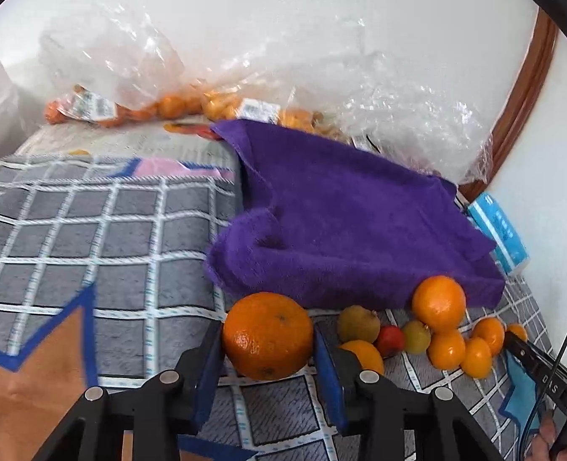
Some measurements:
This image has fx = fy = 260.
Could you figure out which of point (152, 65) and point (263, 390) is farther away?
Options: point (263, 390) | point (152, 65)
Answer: point (152, 65)
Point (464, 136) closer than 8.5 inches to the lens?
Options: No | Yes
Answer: No
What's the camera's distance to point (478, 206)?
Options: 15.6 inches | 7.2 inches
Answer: 15.6 inches
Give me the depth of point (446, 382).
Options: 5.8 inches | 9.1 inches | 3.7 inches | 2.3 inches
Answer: 5.8 inches
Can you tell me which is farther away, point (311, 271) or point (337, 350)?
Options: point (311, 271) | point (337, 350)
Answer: point (311, 271)
